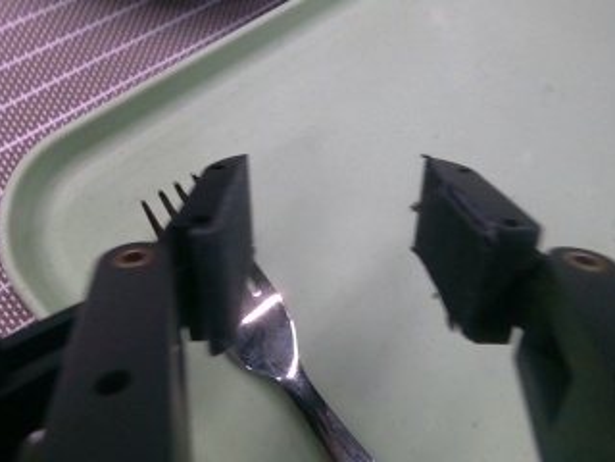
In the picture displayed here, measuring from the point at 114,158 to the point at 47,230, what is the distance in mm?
30

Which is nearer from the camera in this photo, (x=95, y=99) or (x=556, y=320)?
(x=556, y=320)

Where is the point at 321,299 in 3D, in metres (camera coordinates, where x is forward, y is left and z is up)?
(0.140, -0.005, -0.023)

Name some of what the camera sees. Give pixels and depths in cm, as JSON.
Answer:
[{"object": "fork", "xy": [260, 322], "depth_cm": 13.3}]

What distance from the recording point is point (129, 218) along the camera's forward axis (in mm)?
132

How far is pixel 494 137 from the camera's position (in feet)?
0.574

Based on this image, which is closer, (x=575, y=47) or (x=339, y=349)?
(x=339, y=349)

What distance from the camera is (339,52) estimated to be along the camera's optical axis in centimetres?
16.6

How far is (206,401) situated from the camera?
4.88 inches

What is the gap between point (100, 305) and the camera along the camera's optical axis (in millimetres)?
65

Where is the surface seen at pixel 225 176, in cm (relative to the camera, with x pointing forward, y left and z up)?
(9.6, 1.9, 1.3)

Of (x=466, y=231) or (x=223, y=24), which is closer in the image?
(x=466, y=231)

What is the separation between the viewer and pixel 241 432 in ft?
0.407

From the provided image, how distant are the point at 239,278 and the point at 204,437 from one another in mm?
60

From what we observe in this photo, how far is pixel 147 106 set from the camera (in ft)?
0.455

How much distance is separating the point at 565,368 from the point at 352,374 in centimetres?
7.7

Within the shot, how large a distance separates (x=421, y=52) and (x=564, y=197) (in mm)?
86

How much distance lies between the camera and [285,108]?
15.5 cm
